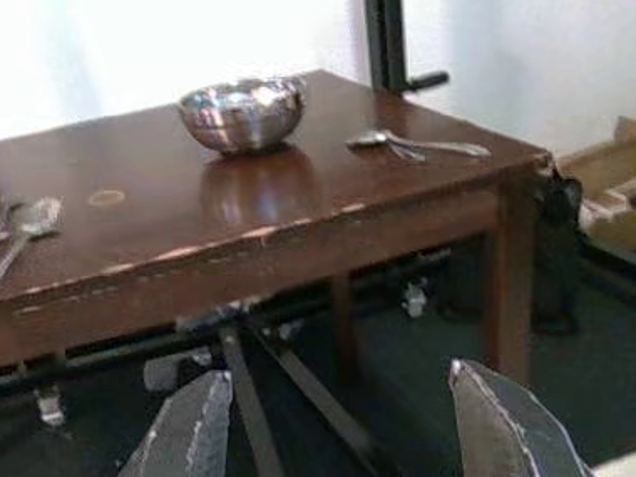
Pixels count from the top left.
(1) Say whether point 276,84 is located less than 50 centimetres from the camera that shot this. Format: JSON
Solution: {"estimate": false}
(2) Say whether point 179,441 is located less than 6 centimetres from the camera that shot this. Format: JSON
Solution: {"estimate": false}
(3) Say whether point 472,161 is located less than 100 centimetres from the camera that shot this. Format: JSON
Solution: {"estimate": true}
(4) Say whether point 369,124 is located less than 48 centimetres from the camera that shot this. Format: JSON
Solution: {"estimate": false}
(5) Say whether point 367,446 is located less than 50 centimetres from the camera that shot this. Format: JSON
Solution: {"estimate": false}
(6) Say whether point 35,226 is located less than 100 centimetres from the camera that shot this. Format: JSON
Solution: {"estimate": true}
